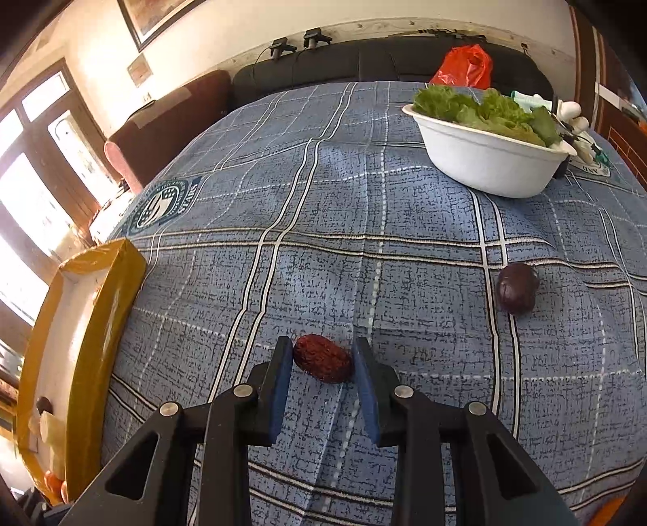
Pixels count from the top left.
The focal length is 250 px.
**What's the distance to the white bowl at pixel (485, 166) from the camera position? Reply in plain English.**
The depth is 12.2cm.

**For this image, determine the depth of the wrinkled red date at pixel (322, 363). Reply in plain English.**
Approximately 11.3cm.

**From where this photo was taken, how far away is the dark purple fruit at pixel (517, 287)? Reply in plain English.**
I'd estimate 10.1cm.

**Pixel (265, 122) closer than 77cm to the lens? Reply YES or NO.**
YES

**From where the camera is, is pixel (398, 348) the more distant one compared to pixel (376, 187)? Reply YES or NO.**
NO

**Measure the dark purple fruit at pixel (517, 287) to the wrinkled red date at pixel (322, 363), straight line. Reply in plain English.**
It comes to 11.0cm.

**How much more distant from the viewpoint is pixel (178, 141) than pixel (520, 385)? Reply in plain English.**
Just about 99.4cm.

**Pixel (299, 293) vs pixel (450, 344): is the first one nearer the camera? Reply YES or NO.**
NO

